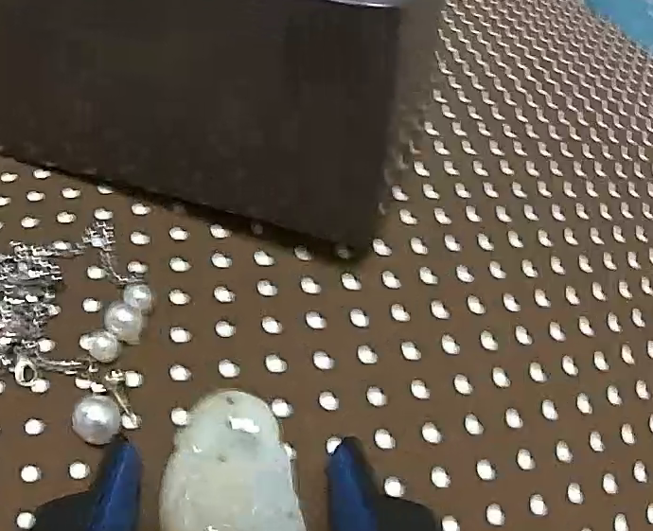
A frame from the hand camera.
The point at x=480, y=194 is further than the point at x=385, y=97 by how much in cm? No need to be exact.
Around 7 centimetres.
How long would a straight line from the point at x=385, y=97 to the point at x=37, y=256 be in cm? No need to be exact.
Around 11 centimetres.
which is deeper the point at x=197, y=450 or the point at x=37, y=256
The point at x=37, y=256.
